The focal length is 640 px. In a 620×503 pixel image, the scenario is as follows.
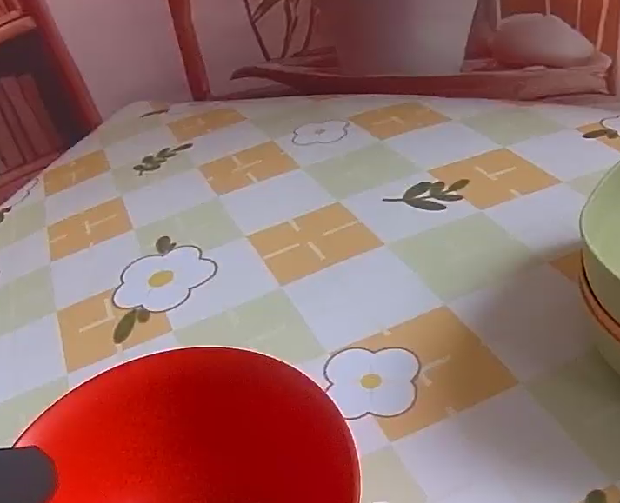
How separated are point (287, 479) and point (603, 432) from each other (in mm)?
120

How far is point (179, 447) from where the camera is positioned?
0.194 meters

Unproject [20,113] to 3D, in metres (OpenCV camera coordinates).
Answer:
(-0.320, -0.165, 0.668)

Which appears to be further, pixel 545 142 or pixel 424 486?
pixel 545 142

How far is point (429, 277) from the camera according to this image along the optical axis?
300mm

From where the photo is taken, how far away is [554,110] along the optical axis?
0.434 metres

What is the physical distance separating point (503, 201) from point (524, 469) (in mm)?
173

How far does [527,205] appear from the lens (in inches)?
13.20

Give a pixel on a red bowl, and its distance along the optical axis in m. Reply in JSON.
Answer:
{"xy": [174, 457], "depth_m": 0.193}

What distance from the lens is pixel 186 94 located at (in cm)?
64.5

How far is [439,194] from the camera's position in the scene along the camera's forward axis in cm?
36.0

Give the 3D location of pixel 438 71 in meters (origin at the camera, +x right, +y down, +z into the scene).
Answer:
(0.113, -0.164, 0.562)

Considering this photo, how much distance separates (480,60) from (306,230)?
295mm

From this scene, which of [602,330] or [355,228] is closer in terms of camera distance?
[602,330]

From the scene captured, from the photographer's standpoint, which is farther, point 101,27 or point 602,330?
point 101,27

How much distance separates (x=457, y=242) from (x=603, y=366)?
0.105 m

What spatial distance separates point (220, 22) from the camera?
0.584m

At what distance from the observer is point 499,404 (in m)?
0.231
